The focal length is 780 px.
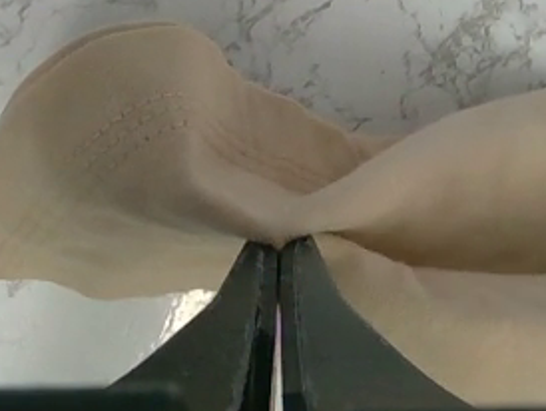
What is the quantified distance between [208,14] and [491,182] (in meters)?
0.116

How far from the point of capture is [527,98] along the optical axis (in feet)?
0.973

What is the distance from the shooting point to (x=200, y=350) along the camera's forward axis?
0.303ft

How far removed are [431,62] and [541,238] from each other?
3.15 inches

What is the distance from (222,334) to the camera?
0.097 meters

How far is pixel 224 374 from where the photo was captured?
8.5 centimetres

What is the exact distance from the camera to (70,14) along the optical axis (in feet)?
0.846

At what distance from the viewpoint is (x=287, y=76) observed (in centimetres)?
28.7

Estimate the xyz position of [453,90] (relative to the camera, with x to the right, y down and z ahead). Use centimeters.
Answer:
(7.3, -4.6, 31.2)

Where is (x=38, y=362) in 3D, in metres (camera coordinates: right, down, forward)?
(-0.080, 0.053, 0.273)

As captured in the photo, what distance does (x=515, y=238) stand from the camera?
289 mm

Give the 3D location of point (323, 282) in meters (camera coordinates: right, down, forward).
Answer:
(0.008, 0.011, 0.118)

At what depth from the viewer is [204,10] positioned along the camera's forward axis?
0.273 m

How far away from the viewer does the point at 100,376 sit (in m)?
0.274
